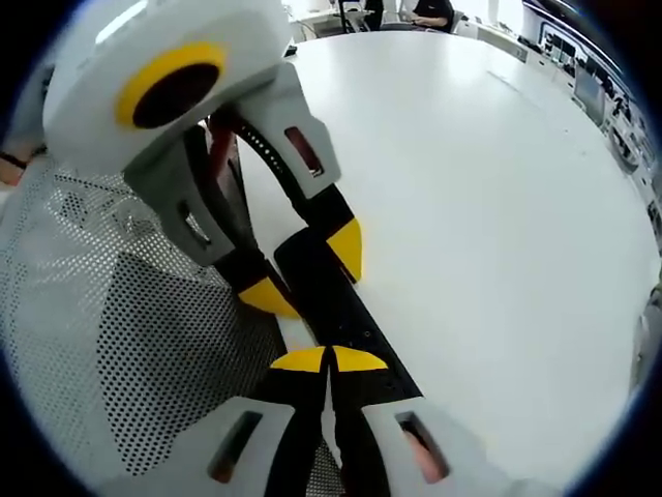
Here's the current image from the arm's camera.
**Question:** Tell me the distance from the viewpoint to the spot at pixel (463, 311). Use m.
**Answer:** Roughly 0.138 metres from the viewpoint.

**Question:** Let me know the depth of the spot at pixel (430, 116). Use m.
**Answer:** Around 0.228 metres.

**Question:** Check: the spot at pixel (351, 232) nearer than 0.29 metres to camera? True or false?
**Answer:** True.

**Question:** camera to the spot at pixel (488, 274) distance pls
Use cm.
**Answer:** Close to 14.4 centimetres.

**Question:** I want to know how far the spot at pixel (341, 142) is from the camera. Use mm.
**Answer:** 227 millimetres or so.

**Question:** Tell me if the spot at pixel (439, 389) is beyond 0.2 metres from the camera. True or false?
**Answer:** False.

